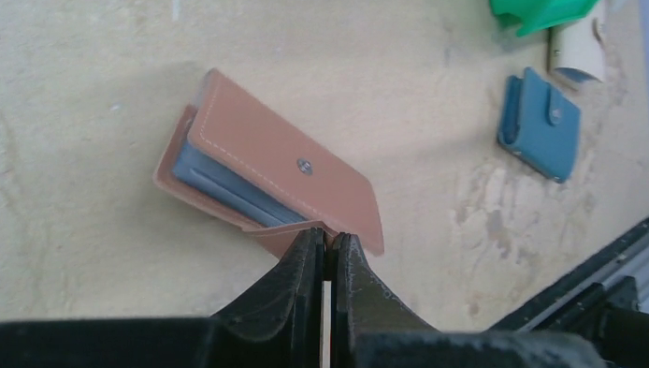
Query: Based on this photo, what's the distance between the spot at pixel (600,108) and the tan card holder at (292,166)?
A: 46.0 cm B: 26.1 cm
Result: A
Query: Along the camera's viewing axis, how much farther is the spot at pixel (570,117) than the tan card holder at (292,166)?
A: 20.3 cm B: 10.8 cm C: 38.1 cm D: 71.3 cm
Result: A
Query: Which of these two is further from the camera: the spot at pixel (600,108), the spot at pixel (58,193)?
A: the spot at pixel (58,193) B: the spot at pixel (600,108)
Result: B
